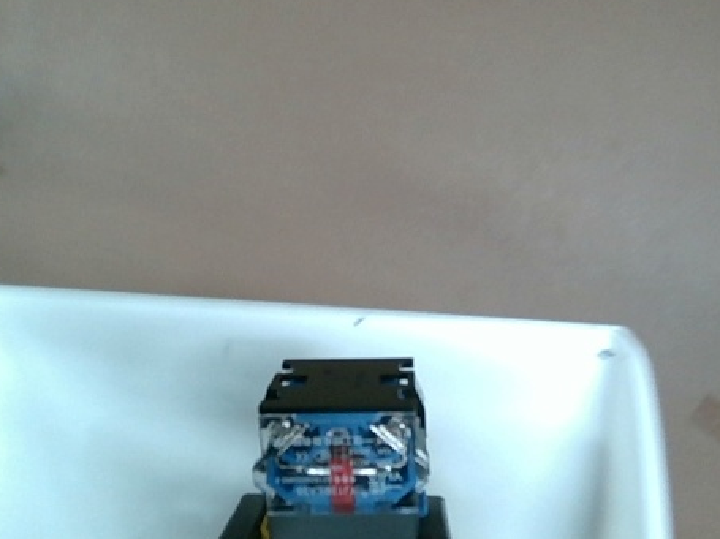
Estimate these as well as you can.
[request] between the white drawer at (65, 400) and the blue relay at (344, 470) which is further from camera
(A) the blue relay
(B) the white drawer
[reply] B
[request] How far does the blue relay at (344, 470) sit from the spot at (410, 523)? (Unit: meters) Roughly is fine.
[reply] 0.02 m
[request] Pick the farther one: the spot at (410, 523) or the spot at (187, 478).
(A) the spot at (410, 523)
(B) the spot at (187, 478)
[reply] B
[request] Range to the spot at (38, 62)?
(A) 0.88 m
(B) 0.47 m
[reply] B
